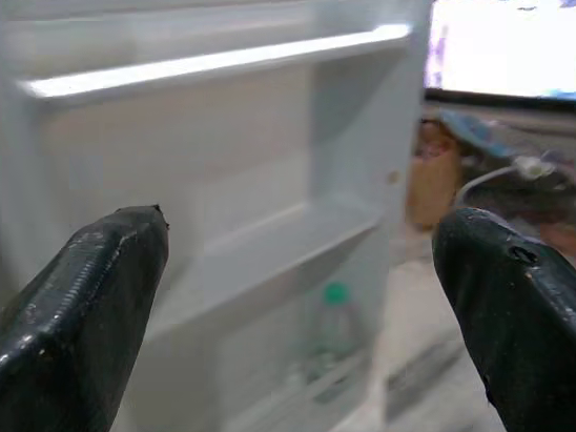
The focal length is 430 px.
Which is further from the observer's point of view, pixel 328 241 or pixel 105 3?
pixel 328 241

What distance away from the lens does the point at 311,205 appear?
503mm

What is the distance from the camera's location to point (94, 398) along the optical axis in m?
0.07

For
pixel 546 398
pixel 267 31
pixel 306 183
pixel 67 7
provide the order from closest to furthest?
pixel 546 398
pixel 67 7
pixel 267 31
pixel 306 183

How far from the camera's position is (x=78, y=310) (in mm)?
60

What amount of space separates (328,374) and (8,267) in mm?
460

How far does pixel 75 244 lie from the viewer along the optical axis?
72 mm

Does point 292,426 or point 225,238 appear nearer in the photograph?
point 225,238

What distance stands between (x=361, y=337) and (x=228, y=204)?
12.53 inches

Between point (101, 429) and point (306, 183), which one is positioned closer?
point (101, 429)

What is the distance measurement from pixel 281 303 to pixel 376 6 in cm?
35.4

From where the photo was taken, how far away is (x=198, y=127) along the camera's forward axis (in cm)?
34.8

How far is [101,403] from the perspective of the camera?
69 mm

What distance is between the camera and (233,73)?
282 mm

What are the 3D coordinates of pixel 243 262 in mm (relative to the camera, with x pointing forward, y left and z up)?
(442, 47, -49)

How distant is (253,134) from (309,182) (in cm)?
11.0

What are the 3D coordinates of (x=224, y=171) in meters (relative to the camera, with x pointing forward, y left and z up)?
(0.397, 0.060, 0.041)

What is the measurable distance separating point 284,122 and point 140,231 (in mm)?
355

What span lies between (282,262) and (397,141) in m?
0.19

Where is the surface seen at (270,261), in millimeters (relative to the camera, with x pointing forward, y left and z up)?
(454, 19, -49)

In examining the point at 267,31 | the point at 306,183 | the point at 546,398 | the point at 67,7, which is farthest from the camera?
the point at 306,183

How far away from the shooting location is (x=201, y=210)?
15.64 inches

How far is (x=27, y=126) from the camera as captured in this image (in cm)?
20.5
